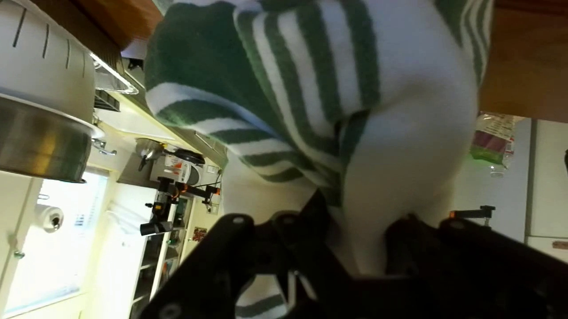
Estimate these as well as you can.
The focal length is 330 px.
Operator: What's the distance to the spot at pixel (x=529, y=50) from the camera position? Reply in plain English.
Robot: 14.8 in.
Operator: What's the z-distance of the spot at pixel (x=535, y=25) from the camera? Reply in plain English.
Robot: Its depth is about 13.3 in.
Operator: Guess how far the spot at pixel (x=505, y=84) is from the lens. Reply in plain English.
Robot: Somewhere near 18.2 in.
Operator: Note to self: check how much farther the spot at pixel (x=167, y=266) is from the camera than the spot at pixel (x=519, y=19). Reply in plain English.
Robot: Close to 86.9 in.
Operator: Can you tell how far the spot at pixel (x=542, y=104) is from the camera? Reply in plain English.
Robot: 19.6 in from the camera.
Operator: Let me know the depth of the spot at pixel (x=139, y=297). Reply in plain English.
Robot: That's 87.0 in.
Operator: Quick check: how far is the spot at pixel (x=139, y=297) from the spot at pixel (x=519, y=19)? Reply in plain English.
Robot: Roughly 97.9 in.
